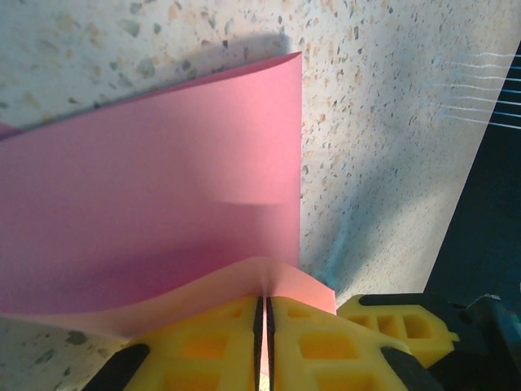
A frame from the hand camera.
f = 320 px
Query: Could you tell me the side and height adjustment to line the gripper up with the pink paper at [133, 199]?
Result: The move is 2.7 cm left and 4.3 cm up.
